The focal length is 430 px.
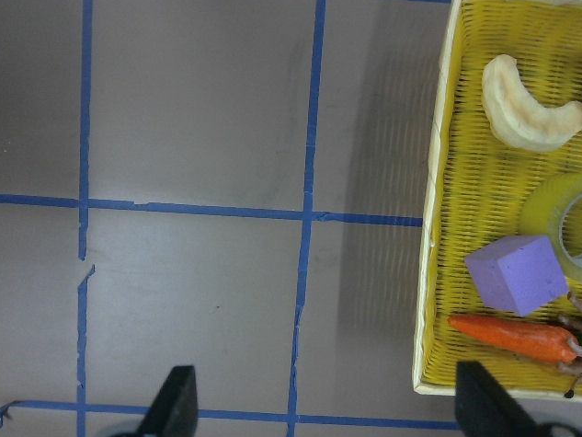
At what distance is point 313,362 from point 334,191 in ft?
0.639

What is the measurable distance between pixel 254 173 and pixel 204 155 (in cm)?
5.6

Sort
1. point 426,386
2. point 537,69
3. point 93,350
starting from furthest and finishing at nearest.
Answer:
point 93,350 → point 537,69 → point 426,386

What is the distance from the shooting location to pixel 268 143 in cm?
45.6

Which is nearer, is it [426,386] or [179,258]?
[426,386]

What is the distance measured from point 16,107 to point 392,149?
15.80 inches

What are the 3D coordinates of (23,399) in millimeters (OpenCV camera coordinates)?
(-306, 207, 484)

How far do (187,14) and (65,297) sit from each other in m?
0.332

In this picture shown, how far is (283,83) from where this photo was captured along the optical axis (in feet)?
1.473

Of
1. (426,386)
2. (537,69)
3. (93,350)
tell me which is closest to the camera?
(426,386)

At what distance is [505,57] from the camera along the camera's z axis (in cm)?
41.8

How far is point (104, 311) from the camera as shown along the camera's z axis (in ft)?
1.554

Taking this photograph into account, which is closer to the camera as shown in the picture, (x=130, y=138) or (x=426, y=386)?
(x=426, y=386)

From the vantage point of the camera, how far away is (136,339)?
477 mm

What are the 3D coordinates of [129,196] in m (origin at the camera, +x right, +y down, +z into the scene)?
(-0.174, -0.024, 0.460)

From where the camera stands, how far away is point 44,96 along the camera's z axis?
447mm

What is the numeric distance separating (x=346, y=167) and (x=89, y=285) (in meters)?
0.310

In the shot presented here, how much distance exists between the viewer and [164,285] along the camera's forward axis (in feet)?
1.545

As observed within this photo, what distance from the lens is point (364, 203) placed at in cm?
46.4

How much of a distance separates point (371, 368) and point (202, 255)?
230 millimetres

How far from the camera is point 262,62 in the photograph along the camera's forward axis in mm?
446

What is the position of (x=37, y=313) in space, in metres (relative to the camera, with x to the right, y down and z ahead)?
(-0.283, 0.106, 0.473)
